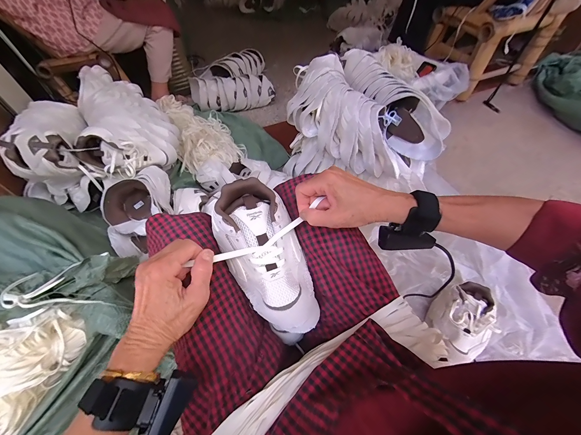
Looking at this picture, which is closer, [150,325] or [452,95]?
[150,325]

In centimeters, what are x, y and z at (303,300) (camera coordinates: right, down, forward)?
(1.8, 11.2, 32.8)

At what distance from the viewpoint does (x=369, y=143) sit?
630mm

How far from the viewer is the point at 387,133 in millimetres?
762

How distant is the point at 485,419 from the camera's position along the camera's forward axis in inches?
6.31

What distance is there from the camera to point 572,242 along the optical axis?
0.797ft

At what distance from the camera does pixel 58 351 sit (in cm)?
48.2

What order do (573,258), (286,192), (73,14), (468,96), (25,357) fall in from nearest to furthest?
(573,258) < (286,192) < (25,357) < (73,14) < (468,96)

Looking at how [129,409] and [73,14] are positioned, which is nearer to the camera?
[129,409]

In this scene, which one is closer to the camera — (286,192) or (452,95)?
(286,192)

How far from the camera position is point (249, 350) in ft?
1.088

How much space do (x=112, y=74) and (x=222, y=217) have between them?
1.144 metres

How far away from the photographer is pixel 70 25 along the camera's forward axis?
0.900m

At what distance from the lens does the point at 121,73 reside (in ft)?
3.501

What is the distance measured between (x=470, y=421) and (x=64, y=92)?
1.552 meters

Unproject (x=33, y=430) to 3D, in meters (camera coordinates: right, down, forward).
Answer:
(-0.464, 0.386, 0.441)

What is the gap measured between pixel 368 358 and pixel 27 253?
2.552 ft

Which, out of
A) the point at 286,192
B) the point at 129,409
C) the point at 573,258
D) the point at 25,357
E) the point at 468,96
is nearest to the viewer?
the point at 129,409

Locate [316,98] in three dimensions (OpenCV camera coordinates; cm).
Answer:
(7.2, -33.3, 68.4)

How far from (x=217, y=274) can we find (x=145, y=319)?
107 mm

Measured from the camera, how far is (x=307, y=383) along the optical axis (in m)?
0.272

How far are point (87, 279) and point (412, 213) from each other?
568 millimetres

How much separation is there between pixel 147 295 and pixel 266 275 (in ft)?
0.449
